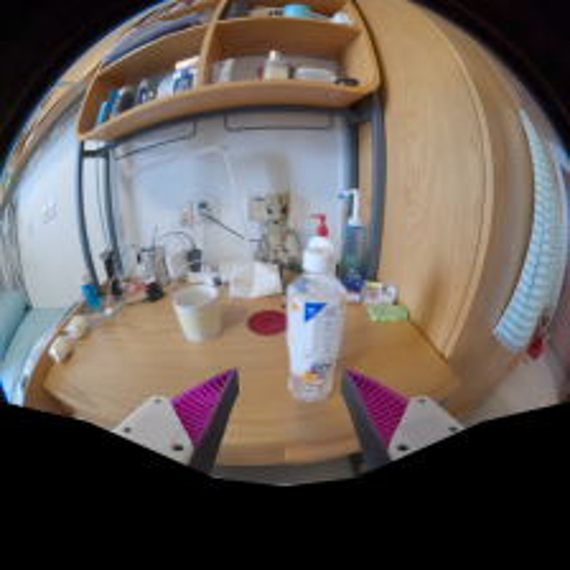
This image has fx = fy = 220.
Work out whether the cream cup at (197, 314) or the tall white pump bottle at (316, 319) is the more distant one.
The cream cup
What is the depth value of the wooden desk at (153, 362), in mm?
338 millimetres
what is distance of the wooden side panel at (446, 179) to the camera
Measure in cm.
27.6 centimetres
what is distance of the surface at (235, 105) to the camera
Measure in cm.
42.5 centimetres
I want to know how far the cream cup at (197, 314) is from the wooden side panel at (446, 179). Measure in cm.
50.3 centimetres
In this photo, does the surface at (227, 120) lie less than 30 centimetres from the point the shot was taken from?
No
